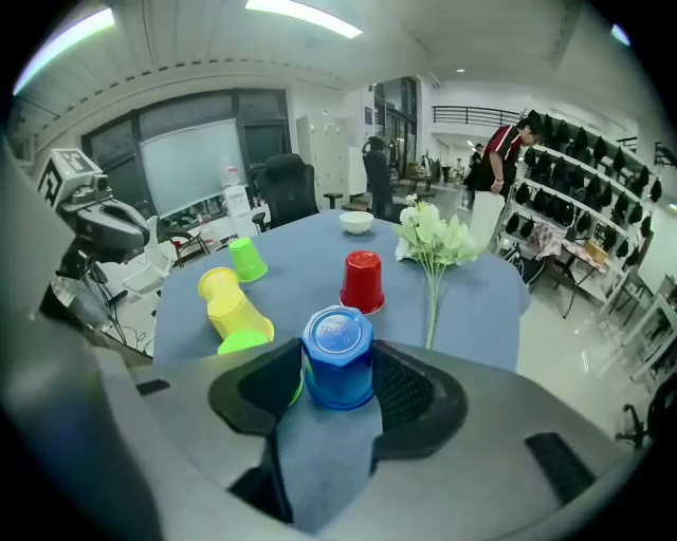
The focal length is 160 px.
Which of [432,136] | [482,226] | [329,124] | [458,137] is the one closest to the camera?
[482,226]

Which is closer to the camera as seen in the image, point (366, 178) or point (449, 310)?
point (449, 310)

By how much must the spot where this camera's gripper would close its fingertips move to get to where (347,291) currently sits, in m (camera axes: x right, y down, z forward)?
(0.021, -0.013, 0.127)

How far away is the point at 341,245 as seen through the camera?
419 mm

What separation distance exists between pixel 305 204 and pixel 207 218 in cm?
209.6

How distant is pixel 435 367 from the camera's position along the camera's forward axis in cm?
5.3

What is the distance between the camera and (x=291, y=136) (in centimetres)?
252.5

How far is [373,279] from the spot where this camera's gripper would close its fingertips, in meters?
0.125

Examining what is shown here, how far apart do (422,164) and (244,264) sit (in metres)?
3.375

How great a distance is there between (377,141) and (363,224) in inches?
44.59

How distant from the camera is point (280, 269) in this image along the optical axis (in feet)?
1.126

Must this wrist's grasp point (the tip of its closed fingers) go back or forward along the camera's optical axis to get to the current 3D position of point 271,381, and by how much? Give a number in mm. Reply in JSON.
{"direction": "back", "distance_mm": 42}

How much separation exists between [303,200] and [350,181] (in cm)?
220.2

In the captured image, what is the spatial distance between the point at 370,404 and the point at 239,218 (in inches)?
105.06

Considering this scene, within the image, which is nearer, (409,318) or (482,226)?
(409,318)

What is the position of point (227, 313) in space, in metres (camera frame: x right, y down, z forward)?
(-0.118, 0.053, 0.148)

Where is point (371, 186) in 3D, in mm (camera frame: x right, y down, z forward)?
(308, -709, 1355)

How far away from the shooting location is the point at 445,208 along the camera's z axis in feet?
8.935

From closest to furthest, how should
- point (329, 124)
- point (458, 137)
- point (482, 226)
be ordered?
point (482, 226) → point (329, 124) → point (458, 137)

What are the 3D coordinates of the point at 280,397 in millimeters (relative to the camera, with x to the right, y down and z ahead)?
(-32, 75, 71)

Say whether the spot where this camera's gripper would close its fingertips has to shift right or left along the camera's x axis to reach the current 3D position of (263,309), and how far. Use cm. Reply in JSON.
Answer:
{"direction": "left", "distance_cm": 11.9}

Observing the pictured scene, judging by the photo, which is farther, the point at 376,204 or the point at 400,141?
the point at 400,141

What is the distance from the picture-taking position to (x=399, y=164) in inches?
154.98

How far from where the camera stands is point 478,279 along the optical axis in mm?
267

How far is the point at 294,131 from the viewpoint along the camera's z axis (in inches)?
94.74

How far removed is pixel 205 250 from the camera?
189.6 centimetres
